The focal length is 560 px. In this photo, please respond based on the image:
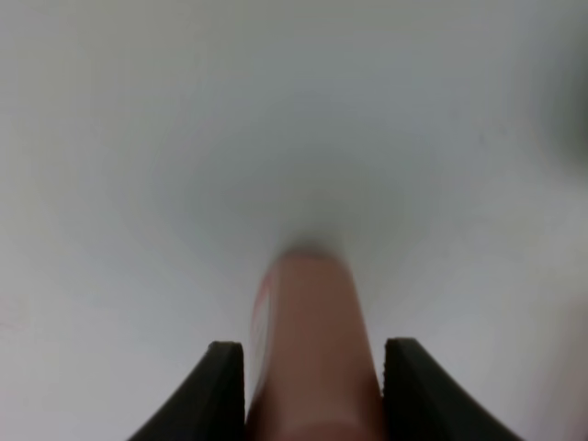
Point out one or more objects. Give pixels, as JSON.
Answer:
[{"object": "pink bottle", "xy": [310, 312]}]

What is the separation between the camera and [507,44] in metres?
0.152

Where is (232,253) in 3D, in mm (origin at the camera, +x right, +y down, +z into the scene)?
(-18, 11, 170)

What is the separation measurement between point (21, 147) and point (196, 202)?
0.172 ft

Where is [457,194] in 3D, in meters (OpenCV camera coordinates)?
(0.048, -0.006, 0.163)

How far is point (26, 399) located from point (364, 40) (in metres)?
0.155

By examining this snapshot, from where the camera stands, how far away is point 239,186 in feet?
0.540

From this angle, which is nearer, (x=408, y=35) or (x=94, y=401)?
(x=408, y=35)

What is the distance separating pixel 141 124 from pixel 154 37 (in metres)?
0.024

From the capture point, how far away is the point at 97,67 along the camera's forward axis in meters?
0.157

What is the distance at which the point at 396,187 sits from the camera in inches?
6.42

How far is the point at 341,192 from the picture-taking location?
164 mm

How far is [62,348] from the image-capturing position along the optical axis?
0.180 m

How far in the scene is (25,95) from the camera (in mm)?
160

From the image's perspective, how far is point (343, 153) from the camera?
0.161m

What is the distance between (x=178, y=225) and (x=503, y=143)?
97 millimetres
